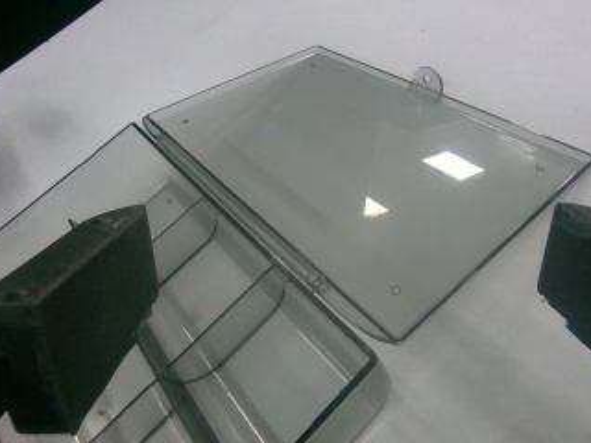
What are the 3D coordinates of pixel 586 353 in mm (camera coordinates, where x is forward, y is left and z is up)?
(130, -99, -45)

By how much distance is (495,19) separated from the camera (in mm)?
232

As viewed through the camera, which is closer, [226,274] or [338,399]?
[338,399]

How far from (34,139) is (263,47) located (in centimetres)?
20.3

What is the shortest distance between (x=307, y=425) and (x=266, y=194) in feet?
0.378

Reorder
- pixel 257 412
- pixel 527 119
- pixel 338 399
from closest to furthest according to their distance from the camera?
pixel 338 399 < pixel 257 412 < pixel 527 119

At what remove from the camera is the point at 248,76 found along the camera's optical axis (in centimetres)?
28.6

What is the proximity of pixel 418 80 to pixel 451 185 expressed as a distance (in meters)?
0.078

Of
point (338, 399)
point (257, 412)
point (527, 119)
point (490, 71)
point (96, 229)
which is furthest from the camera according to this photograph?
point (490, 71)

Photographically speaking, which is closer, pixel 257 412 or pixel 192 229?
pixel 257 412

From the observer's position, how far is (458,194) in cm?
17.8

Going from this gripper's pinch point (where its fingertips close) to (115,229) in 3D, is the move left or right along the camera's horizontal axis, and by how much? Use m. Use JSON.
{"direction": "left", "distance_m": 0.049}

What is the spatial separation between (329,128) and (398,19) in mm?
101

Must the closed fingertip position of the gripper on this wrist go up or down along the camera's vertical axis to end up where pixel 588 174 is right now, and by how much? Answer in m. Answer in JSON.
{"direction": "up", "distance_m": 0.026}

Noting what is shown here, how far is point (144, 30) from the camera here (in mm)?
382

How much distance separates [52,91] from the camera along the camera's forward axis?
376 millimetres

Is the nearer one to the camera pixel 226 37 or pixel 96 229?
pixel 96 229

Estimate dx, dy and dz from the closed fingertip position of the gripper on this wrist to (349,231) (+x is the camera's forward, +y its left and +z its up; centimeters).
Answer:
(7.5, -1.0, 0.2)

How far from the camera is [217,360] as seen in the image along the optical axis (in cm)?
16.9

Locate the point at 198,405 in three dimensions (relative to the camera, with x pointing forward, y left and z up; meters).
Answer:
(0.167, 0.040, -0.075)

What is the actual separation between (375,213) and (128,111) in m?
0.224

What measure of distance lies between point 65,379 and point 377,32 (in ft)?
0.876

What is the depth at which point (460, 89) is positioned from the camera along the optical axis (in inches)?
8.34

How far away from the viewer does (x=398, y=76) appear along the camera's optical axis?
0.234m

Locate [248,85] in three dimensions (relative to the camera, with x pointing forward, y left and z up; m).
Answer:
(0.279, 0.032, 0.094)

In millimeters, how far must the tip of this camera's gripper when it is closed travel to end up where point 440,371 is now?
68

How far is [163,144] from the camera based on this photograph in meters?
0.197
